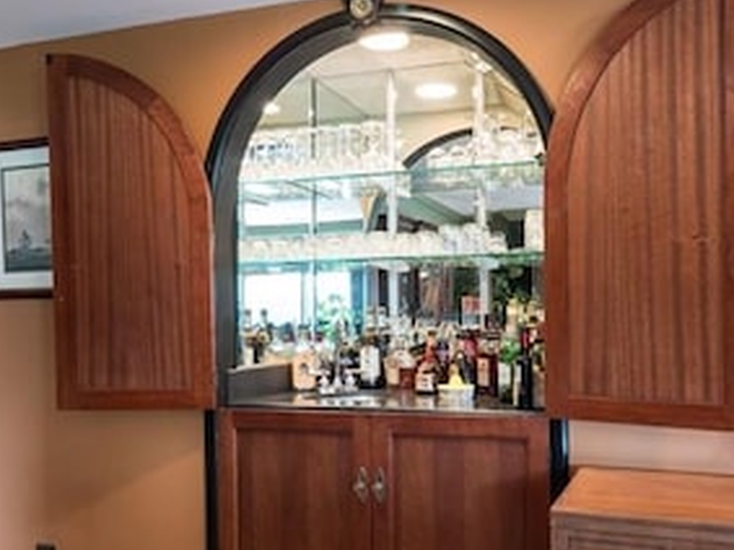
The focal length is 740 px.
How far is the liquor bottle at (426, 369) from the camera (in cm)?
273.8
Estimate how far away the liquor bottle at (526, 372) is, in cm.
242.6
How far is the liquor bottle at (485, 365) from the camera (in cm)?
267.1
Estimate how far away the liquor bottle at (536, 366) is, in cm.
241.0
